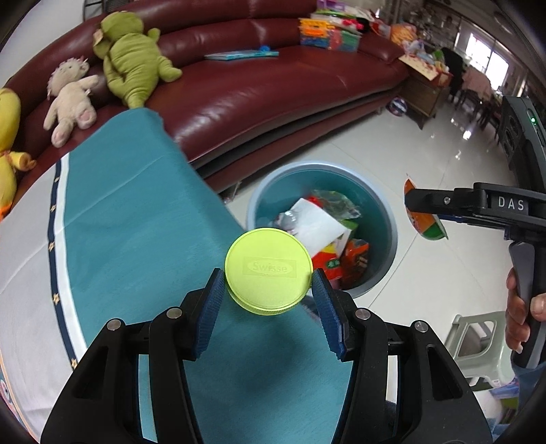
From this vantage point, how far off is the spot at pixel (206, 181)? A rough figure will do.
The spot at pixel (206, 181) sits 61 cm from the camera.
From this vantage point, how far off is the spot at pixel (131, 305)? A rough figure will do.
The spot at pixel (131, 305) sits 16 cm from the camera.
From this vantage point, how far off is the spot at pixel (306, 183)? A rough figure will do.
The spot at pixel (306, 183) sits 38 cm from the camera.
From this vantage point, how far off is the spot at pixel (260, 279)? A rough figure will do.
The spot at pixel (260, 279) sits 12 cm from the camera.
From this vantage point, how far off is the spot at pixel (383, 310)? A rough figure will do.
The spot at pixel (383, 310) sits 62 cm from the camera.
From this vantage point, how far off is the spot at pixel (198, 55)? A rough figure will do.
The spot at pixel (198, 55) sits 70 cm from the camera.
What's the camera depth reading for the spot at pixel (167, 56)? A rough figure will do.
Judging by eye, the spot at pixel (167, 56) is 61 cm from the camera.
